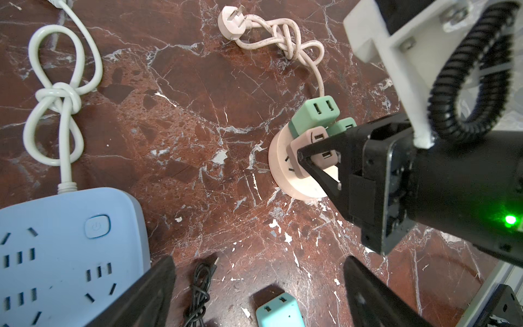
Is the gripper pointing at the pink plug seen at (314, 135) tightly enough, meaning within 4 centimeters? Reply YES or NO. NO.
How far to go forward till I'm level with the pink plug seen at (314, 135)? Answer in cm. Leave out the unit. 11.5
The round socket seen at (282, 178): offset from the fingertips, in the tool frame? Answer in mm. right: 29; down: 28; forward: 128
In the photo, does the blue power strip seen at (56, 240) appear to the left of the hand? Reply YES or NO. YES.
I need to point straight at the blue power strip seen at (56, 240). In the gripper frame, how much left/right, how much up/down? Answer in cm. left: 14.8; down: 2.0
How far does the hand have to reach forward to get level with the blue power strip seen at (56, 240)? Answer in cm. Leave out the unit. 3.6
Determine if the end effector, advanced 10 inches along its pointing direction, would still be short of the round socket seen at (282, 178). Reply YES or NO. NO.
